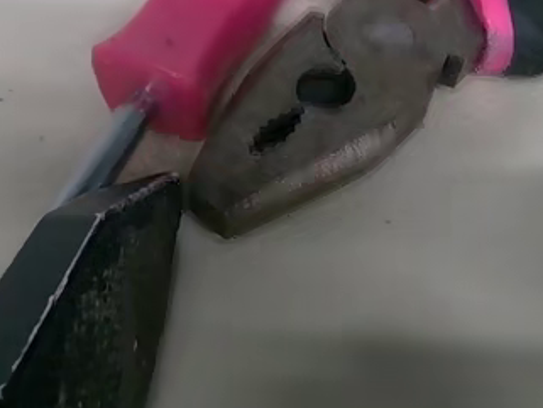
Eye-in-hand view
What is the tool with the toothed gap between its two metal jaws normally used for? Gripping, bending and cutting wire
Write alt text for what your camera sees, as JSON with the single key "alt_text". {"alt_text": "Close-up of worn metal pliers beside a pink-handled tool with a metal shaft on a pale surface, with a dark gripper finger at the lower left."}
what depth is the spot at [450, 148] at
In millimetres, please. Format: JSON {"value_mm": 112}
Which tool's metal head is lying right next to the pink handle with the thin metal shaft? The pliers
